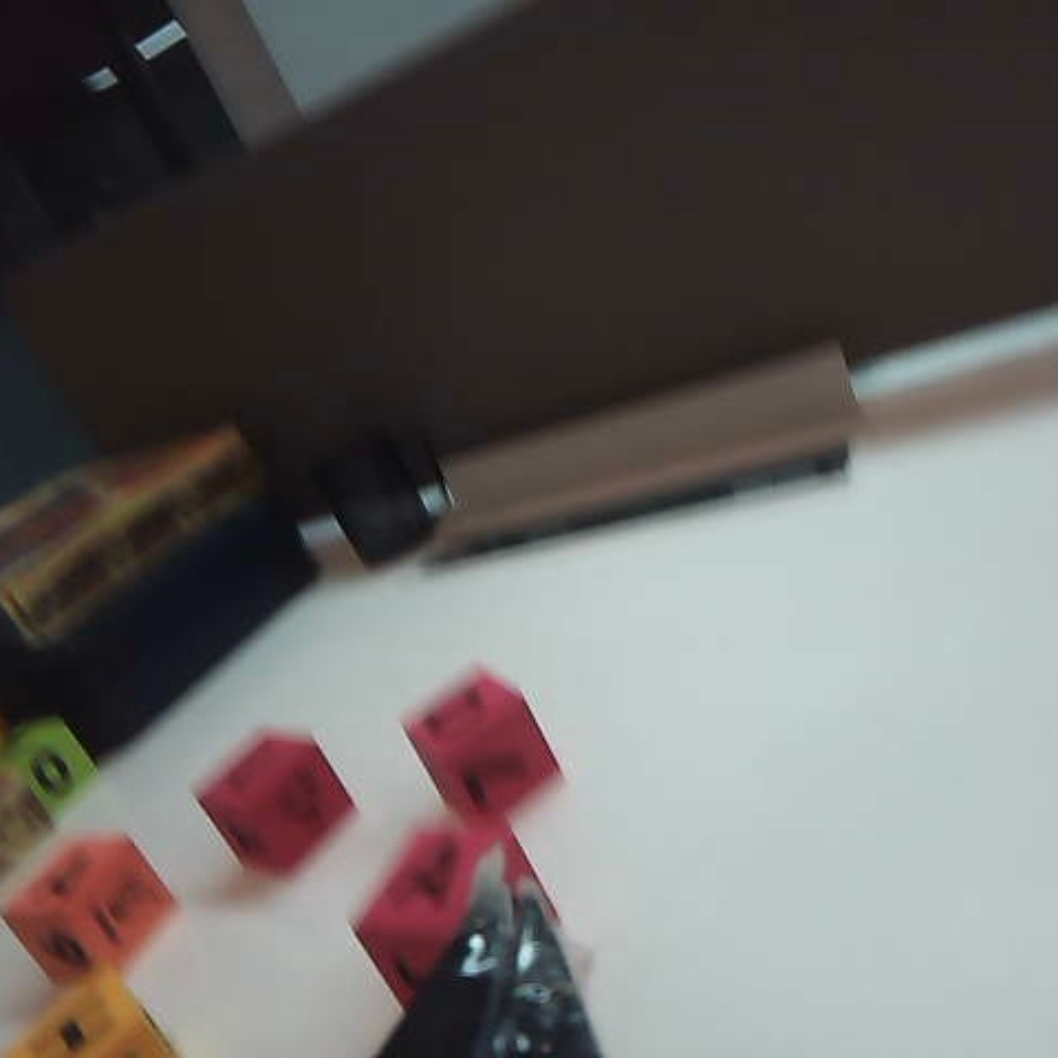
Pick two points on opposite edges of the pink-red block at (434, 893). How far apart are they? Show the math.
Physical size: about 6.9 cm
Edge pixels: (372, 962), (494, 828)
Apparent size = sqrt((494 - 372)^2 + (962 - 828)^2) = 181 px
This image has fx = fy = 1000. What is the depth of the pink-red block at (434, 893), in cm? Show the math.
Distance from the camera = focal length * physical size / apparent size = 1000 * 6.9 / 181 = 38.1 cm
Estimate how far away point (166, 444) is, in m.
1.013
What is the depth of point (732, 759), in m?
0.469
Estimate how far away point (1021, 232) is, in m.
0.679
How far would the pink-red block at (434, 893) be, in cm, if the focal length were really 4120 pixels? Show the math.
Distance from the camera = focal length * physical size / apparent size = 4120 * 6.9 / 181 = 157.1 cm
